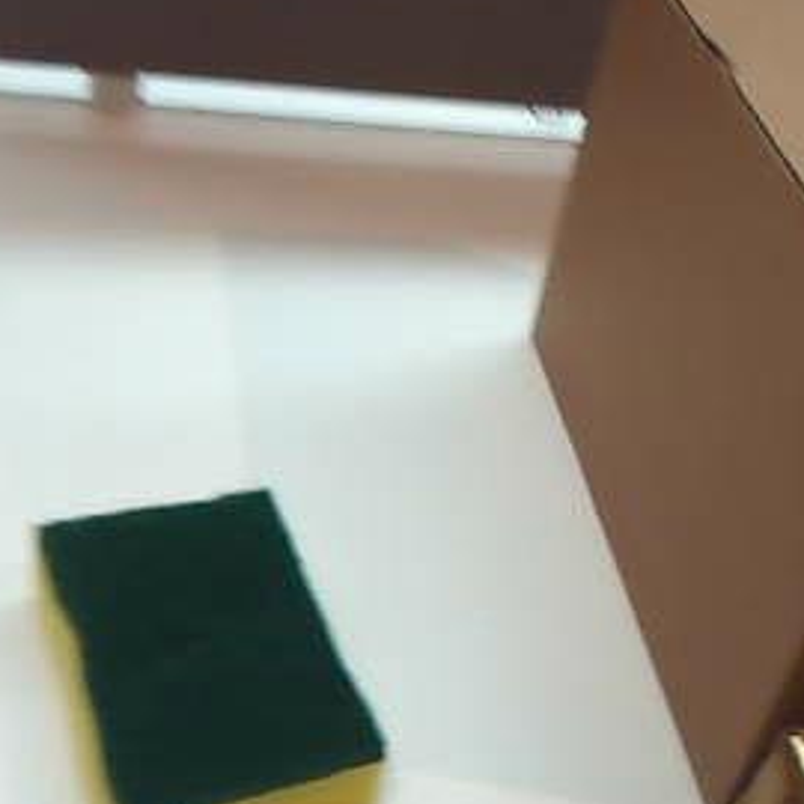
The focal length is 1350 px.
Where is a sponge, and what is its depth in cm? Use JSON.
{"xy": [230, 739], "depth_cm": 34.9}
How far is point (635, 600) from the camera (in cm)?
45.5
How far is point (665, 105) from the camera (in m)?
0.429
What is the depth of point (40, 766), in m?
0.359
